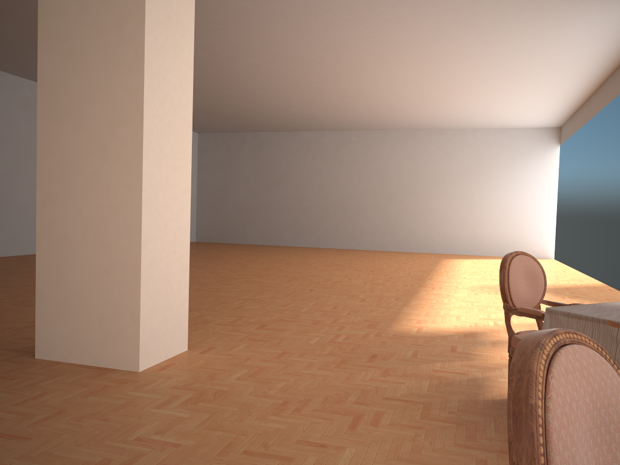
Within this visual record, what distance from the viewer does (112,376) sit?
11.8 ft

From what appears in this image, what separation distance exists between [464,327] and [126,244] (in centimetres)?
354

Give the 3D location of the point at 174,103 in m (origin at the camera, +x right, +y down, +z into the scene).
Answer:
(-1.01, -1.01, 3.99)

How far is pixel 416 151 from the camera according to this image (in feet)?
57.3

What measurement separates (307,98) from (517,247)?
27.0 ft

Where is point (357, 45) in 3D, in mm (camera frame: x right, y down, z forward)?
(802, -3263, 9061)

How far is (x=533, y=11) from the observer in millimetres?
7342

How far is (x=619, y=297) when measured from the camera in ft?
27.1

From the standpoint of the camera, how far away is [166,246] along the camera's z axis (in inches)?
156

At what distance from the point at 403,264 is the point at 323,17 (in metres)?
6.76

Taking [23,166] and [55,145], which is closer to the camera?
[55,145]

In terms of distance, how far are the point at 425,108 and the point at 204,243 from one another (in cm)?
925

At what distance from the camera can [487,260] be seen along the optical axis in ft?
50.0

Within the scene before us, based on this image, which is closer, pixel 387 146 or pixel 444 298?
pixel 444 298

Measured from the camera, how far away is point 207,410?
3.03 meters

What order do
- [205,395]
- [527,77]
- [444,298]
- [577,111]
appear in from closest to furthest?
[205,395]
[444,298]
[527,77]
[577,111]

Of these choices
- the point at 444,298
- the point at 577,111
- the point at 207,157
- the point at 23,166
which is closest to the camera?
the point at 444,298

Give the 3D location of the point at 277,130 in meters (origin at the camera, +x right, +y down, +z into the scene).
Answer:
(-1.12, -3.75, 18.53)

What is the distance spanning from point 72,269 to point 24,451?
163 cm

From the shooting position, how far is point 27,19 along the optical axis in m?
8.27

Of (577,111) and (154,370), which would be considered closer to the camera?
(154,370)

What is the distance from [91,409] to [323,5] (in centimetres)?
619

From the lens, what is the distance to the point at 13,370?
3.67 m
